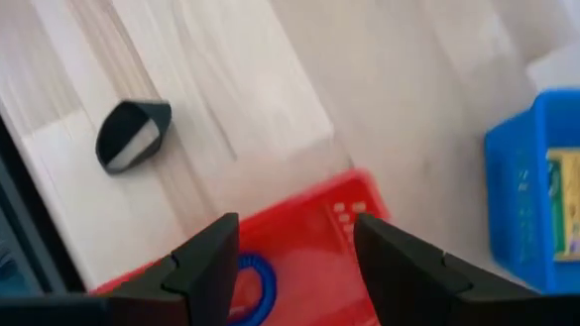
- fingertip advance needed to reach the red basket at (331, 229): 9 cm
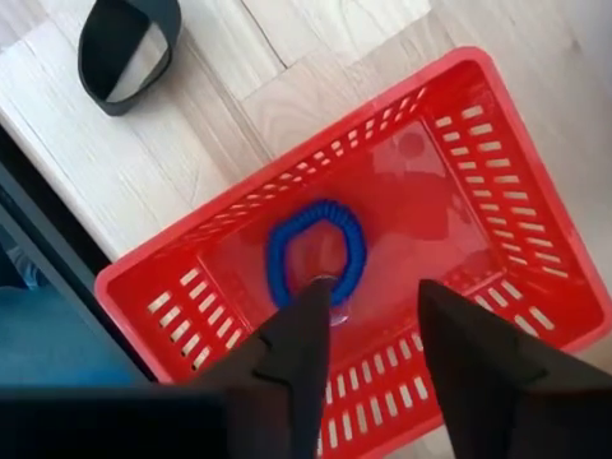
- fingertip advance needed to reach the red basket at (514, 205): 6 cm
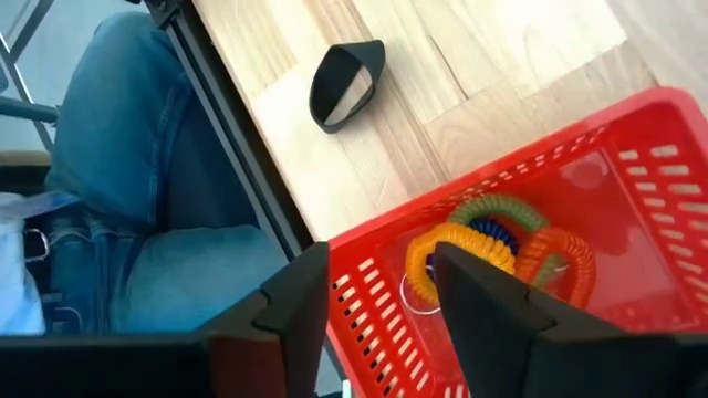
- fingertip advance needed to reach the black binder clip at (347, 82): 12 cm
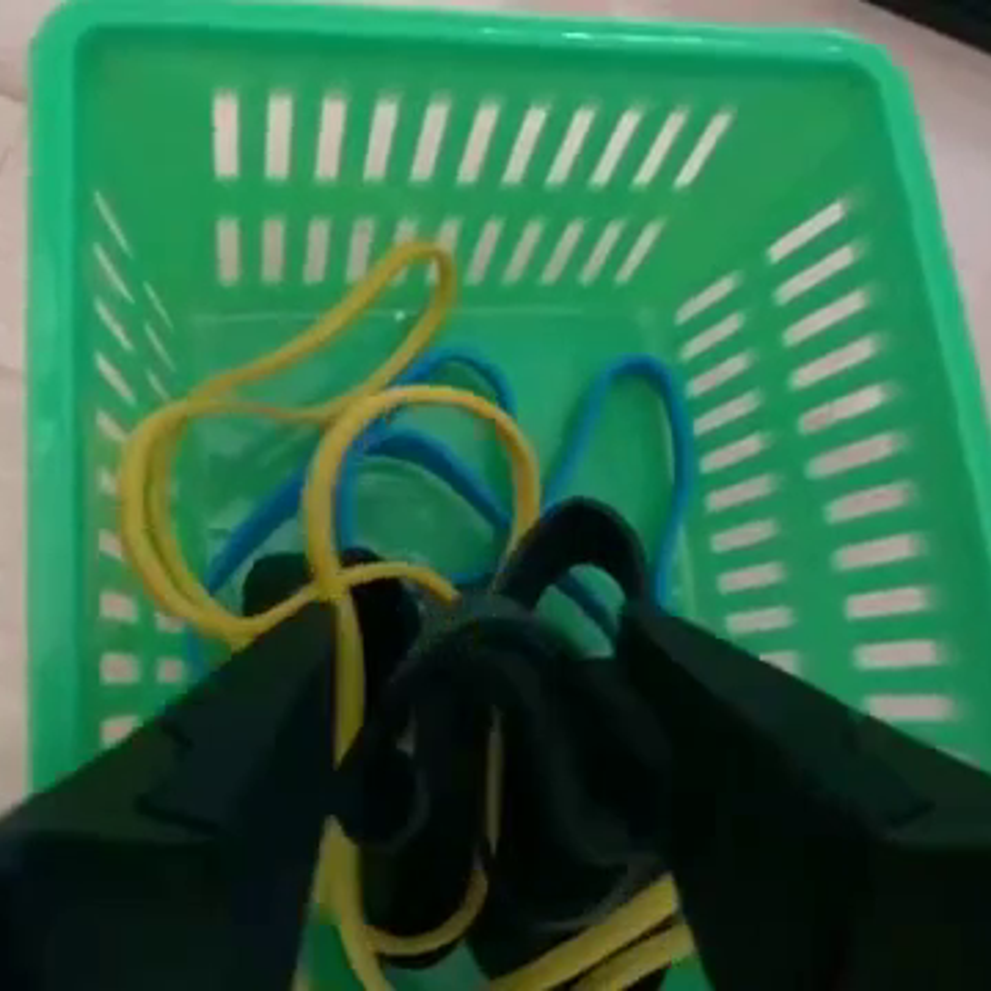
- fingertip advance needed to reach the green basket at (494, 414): 4 cm
